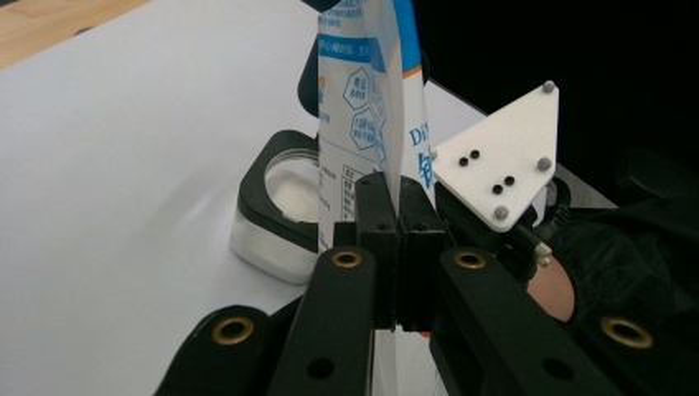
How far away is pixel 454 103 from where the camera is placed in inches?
18.97

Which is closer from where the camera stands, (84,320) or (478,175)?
(478,175)

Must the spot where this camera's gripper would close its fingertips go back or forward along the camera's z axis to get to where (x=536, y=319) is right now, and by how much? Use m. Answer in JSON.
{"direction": "back", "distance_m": 0.055}

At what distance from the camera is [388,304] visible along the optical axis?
0.083 meters

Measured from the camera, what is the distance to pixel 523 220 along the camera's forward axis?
0.160m

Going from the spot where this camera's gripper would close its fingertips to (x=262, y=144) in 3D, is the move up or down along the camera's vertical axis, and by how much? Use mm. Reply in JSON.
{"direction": "up", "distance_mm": 56}

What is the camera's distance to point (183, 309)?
240 millimetres

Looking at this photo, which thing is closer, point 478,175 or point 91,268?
point 478,175

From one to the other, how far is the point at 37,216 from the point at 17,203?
1.6 cm

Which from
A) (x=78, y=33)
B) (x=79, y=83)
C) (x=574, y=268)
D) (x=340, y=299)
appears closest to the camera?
(x=340, y=299)

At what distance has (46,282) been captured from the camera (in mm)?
222

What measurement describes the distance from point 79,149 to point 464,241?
29.0cm

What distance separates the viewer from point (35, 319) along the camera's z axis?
21.1cm

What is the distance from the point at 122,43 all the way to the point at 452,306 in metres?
0.403

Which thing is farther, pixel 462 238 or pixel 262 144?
pixel 262 144

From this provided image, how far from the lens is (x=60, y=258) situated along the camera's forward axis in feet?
0.760

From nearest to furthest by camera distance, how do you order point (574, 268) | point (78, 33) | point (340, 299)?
point (340, 299) → point (574, 268) → point (78, 33)

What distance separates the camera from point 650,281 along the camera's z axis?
9.62 inches

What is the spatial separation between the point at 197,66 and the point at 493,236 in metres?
0.333

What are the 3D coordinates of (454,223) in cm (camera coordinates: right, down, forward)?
(5.0, 1.2, 16.6)

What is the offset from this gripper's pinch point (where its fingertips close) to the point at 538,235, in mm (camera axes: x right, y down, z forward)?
(76, 11, 50)

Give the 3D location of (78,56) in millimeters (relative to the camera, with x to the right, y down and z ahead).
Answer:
(-244, -127, 320)

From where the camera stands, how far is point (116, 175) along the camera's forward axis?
273mm

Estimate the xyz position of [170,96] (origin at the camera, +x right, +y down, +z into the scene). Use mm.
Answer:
(-165, -94, 331)

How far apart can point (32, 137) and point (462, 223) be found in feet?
1.030

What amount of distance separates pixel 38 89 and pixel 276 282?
25.1 centimetres

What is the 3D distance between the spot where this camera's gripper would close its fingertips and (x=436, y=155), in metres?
0.071
